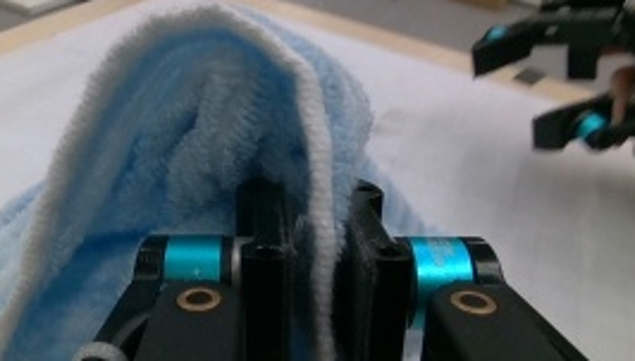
- How far into the scene is the spot at pixel x=385, y=10, counting from the camera (inches)?
- Approx. 104.9 inches
- Which is the far one, the spot at pixel x=557, y=178 or the spot at pixel x=614, y=326?
- The spot at pixel x=557, y=178
- From where this photo was taken, how far away is the spot at pixel x=352, y=328 (inches)?
- Approx. 3.5 inches
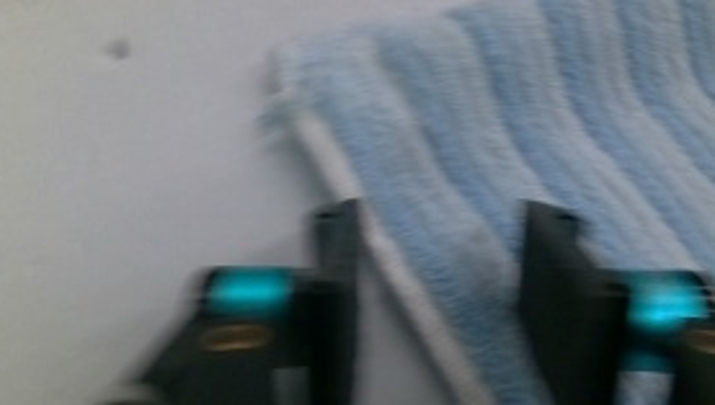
- How far into the scene is the spot at pixel x=613, y=70, counting from the camera (inches)?
- Approx. 4.9 inches
- Which is the far one, the spot at pixel x=200, y=359 or the spot at pixel x=594, y=88?
- The spot at pixel x=594, y=88
- From where this photo was taken, how far away is the spot at pixel x=613, y=316 (inches)?
- Approx. 2.8 inches
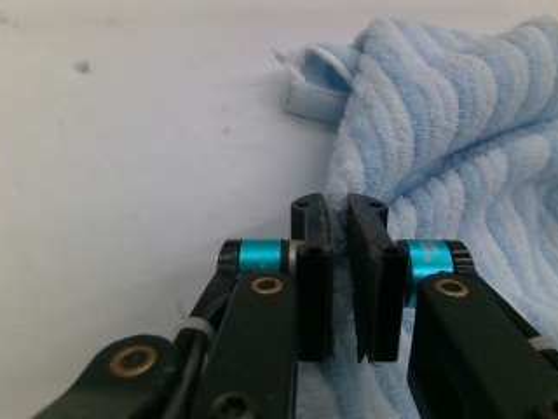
- How far into the scene is the spot at pixel x=30, y=287, counting from the camera (inches)?
- Approx. 3.8 inches
- Which is the far one, the spot at pixel x=288, y=226 or the spot at pixel x=232, y=362?
- The spot at pixel x=288, y=226
- From where this photo was taken, how far away is the spot at pixel x=171, y=395 (inches)?
- Approx. 2.0 inches
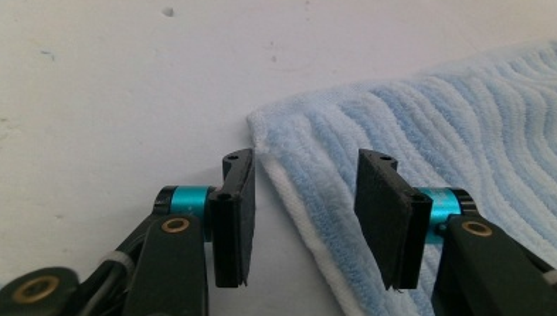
- How far into the scene is the spot at pixel x=350, y=109, counting from the camera (inches)?
- Approx. 5.2 inches
- Which is the far one, the spot at pixel x=108, y=30 or the spot at pixel x=321, y=27?
- The spot at pixel x=321, y=27
- From where this photo was taken, how far away is the spot at pixel x=31, y=298 (inches)?
- Approx. 2.0 inches
